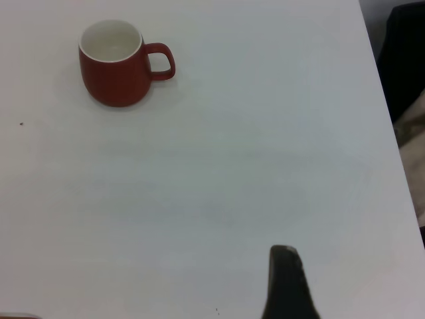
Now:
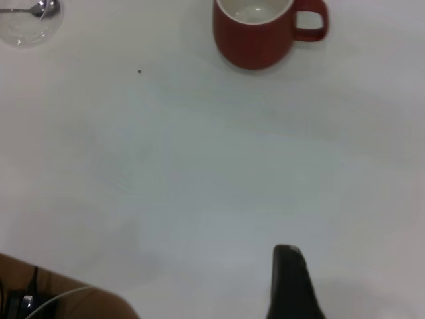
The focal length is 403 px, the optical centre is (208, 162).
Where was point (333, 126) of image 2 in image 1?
[195, 137]
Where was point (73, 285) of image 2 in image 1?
out of view
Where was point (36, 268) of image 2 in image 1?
out of view
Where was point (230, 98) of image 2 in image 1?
[108, 131]
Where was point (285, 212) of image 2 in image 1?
[172, 207]
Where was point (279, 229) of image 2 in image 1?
[169, 221]
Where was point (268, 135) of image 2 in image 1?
[146, 152]
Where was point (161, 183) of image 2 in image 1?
[57, 208]
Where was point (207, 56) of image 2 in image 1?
[83, 103]
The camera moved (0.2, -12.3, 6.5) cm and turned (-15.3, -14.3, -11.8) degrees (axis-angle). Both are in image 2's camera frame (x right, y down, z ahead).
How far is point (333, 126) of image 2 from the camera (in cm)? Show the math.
In image 1: (195, 137)
Lens distortion: small
Corrected for the turn = (195, 137) rotated by (15.3, 14.3, 11.8) degrees = (317, 31)
Shift in y = 31 - 126 = -95 px
Pixels from centre = 31 - 162 = -131 px
Depth = (focal length · move down - pixels from centre · move ahead) / shift = (403 · (-12.3) - (-131) · 6.5) / (-95) = (-4956.9 - (-851.5)) / (-95) = -4105.4 / (-95) = 43.2 cm
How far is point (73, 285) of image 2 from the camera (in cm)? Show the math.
In image 1: out of view, so can't triangulate
Depth ≈ 41.2 cm
